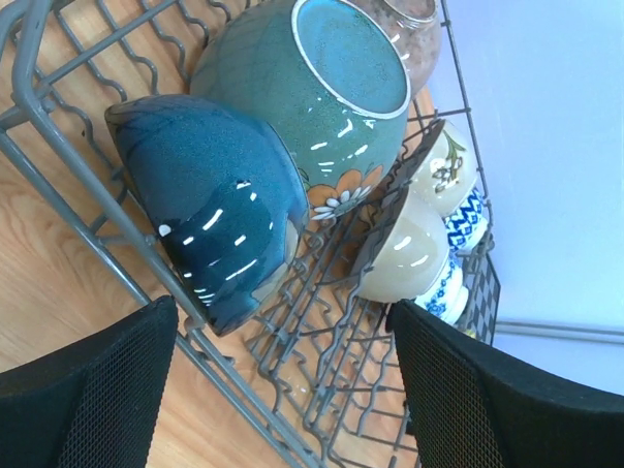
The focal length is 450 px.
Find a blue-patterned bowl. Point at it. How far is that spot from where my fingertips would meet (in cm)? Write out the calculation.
Where the fingertips would meet: at (282, 308), depth ≈ 14.9 cm
Blue-patterned bowl: at (205, 155), depth ≈ 17.7 cm
Ahead = object depth − fingertip depth = 17.7 − 14.9 = 2.8 cm
Right of the fingertips ≈ -3.1 cm
Down from the fingertips ≈ -5.7 cm
Distance = √(ahead² + right² + down²) = √(2.8² + (-3.1)² + (-5.7)²) = 7.1 cm
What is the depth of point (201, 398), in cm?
31.3
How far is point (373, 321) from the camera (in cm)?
52.1
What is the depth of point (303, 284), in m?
0.408
